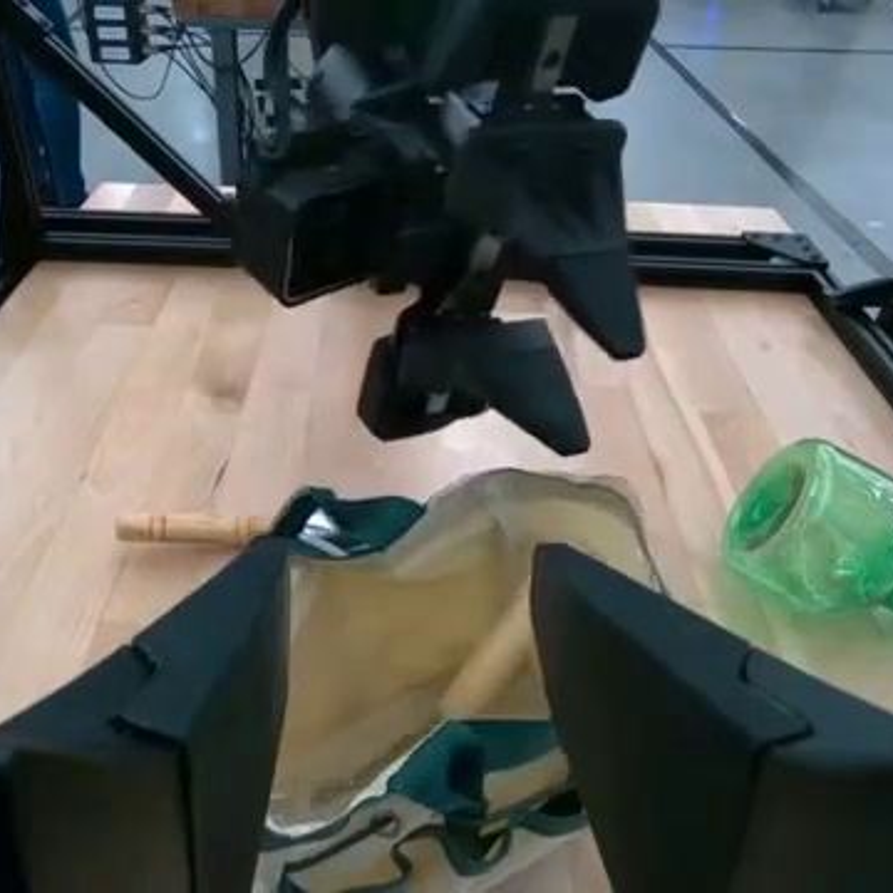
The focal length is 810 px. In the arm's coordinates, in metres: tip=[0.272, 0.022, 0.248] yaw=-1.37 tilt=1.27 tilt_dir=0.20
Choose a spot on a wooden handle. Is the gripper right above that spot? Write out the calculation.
Wooden handle: pixel (142, 529)
Going straight down, the gripper lands: below the image
Offset right in the image ≈ -0.130 m
Offset up in the image ≈ 0.260 m
Image right, in the arm's axes = (cos(yaw), sin(yaw)) = (cos(-1.37), sin(-1.37)) = (0.199, -0.980)
Image up, in the arm's axes = (-sin(yaw), cos(yaw)) = (0.980, 0.199)
Move = offset right × image right + offset up × image up = -0.130 × (0.199, -0.980) + 0.260 × (0.980, 0.199) = (0.229, 0.179) m
Goal = tip + move = (0.272, 0.022) + (0.229, 0.179) = (0.501, 0.201) m
Length of the move = √(0.229² + 0.179²) = 0.291 m
Lined up (within 0.02 m)? 0.291 ≥ 0.02, so no
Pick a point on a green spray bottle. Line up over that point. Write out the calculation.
Green spray bottle: pixel (827, 524)
Going straight down, the gripper lands: below the image
Offset right in the image ≈ 0.230 m
Offset up in the image ≈ 0.223 m
Image right, in the arm's axes = (cos(yaw), sin(yaw)) = (cos(-1.37), sin(-1.37)) = (0.199, -0.980)
Image up, in the arm's axes = (-sin(yaw), cos(yaw)) = (0.980, 0.199)
Move = offset right × image right + offset up × image up = 0.230 × (0.199, -0.980) + 0.223 × (0.980, 0.199) = (0.264, -0.181) m
Goal = tip + move = (0.272, 0.022) + (0.264, -0.181) = (0.536, -0.159) m
Length of the move = √(0.264² + (-0.181)²) = 0.320 m
Lined up before the move (within 0.02 m)? 0.320 ≥ 0.02, so no
